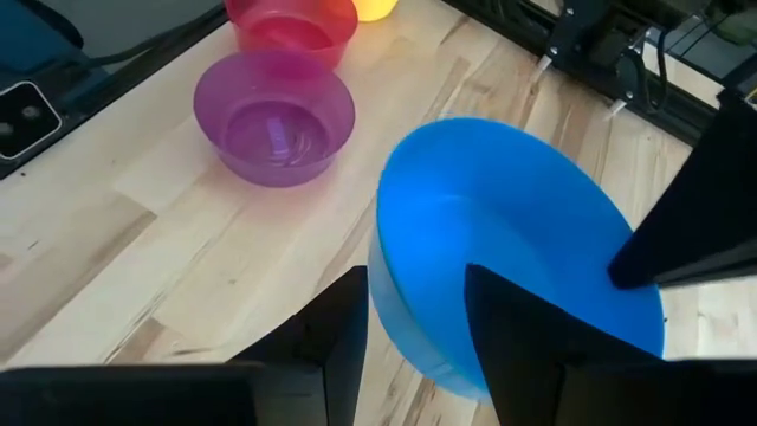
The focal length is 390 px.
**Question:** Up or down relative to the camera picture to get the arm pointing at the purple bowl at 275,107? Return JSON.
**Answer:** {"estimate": "up"}

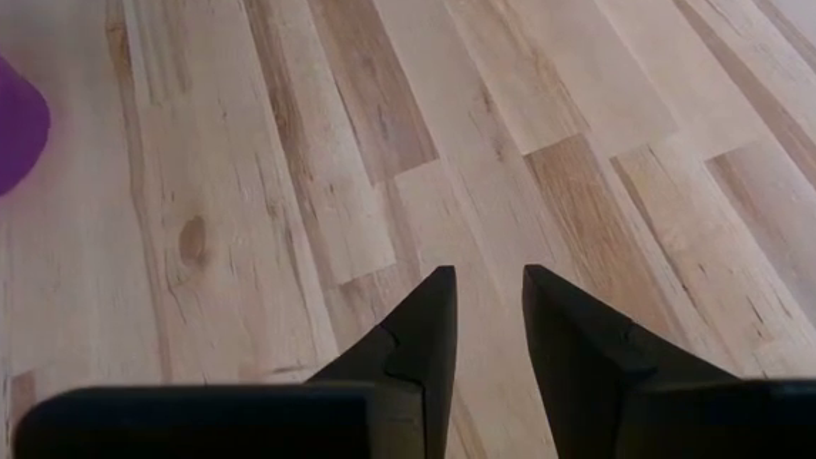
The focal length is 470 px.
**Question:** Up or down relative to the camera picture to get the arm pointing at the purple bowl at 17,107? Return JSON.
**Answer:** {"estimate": "up"}

